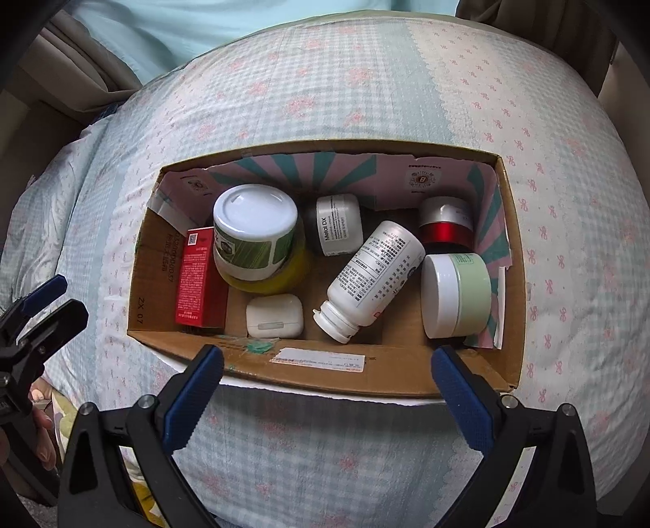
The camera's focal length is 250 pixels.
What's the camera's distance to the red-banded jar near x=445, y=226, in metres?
I'd estimate 0.185 m.

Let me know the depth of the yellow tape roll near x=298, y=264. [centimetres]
I'd say 22.1 cm.

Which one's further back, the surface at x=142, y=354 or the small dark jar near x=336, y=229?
The surface at x=142, y=354 sits farther back.

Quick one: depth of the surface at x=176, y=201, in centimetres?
22.1 cm.

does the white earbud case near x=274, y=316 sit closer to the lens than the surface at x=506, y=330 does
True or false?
False

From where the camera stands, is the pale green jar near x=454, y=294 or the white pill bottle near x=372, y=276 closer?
The pale green jar is nearer.

